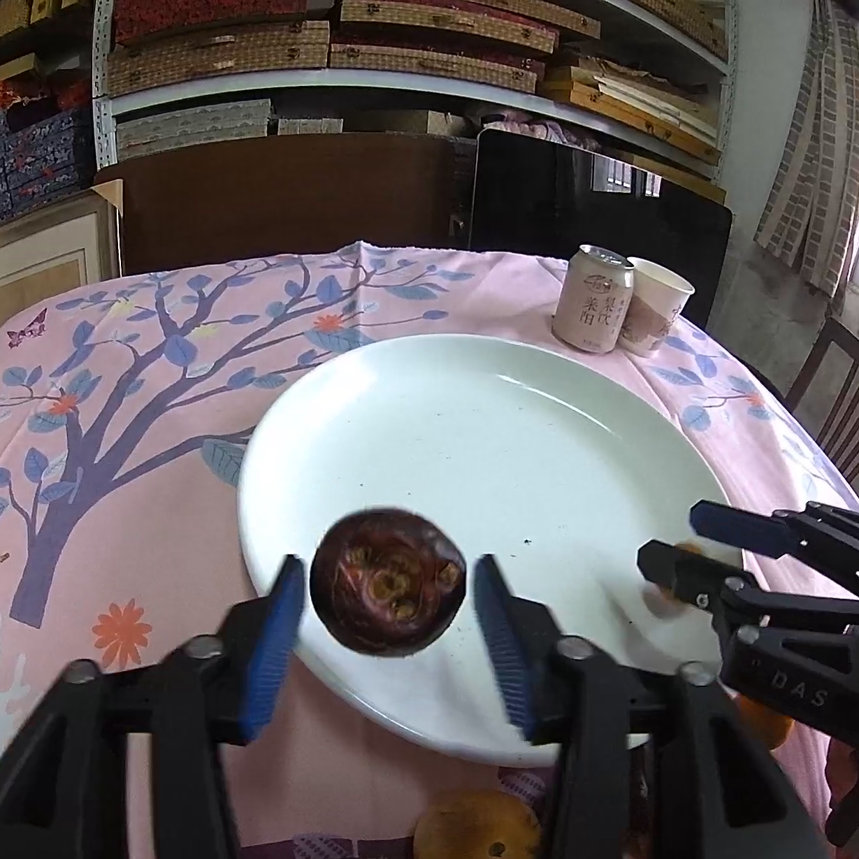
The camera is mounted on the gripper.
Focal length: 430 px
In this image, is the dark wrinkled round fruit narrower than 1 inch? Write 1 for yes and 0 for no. 0
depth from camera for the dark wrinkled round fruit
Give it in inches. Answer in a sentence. The dark wrinkled round fruit has a depth from the camera of 4.1 inches.
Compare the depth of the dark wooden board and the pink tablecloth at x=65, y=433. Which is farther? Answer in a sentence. Given the dark wooden board and the pink tablecloth, the farther one from the lens is the dark wooden board.
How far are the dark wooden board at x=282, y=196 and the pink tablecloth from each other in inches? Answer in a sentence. Measured point to point, the dark wooden board and the pink tablecloth are 34.2 inches apart.
